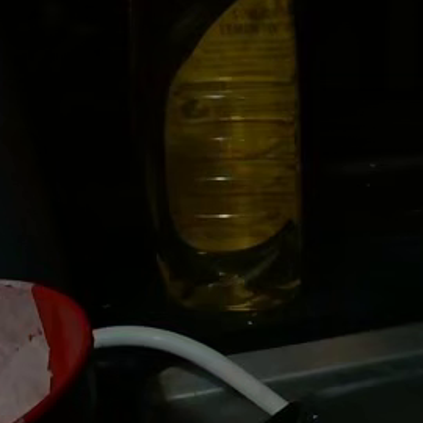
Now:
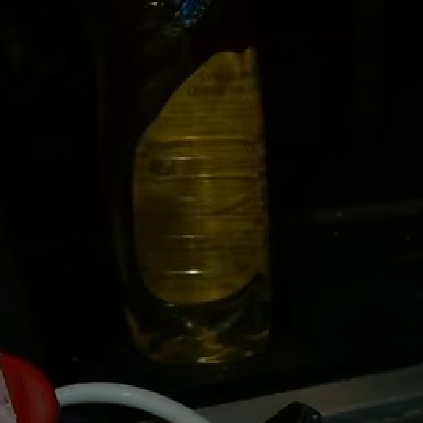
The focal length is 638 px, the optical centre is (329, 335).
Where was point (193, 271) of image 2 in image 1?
[224, 216]
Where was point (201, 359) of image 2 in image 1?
[231, 307]
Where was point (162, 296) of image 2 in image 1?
[193, 244]
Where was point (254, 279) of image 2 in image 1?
[286, 226]
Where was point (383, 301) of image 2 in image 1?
[415, 254]
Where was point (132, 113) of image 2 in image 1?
[165, 52]
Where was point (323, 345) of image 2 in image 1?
[354, 296]
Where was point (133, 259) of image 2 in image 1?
[165, 204]
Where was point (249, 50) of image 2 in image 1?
out of view
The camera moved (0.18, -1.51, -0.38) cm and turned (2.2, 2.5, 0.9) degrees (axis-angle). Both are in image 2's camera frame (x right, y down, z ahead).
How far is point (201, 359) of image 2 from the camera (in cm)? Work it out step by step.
Match in image 1: (231, 307)
Lens distortion: small
Without the rotation = (231, 307) rotated by (-2.2, -2.5, -0.9) degrees = (202, 333)
Parallax in y = 333 - 359 = -26 px
Pixels from centre = 333 - 335 = -2 px
Depth = (focal length * move down - pixels from centre * move ahead) / parallax = (638 * (-1.51) - (-2) * (-0.38)) / (-26) = (-963.38 - 0.76) / (-26) = -964.14 / (-26) = 37.1 cm
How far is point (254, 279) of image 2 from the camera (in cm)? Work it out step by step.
Match in image 1: (286, 226)
Lens distortion: small
Without the rotation = (286, 226) rotated by (-2.2, -2.5, -0.9) degrees = (257, 252)
Parallax in y = 252 - 279 = -27 px
Pixels from centre = 252 - 335 = -83 px
Depth = (focal length * move down - pixels from centre * move ahead) / parallax = (638 * (-1.51) - (-83) * (-0.38)) / (-27) = (-963.38 - 31.54) / (-27) = -994.92 / (-27) = 36.8 cm
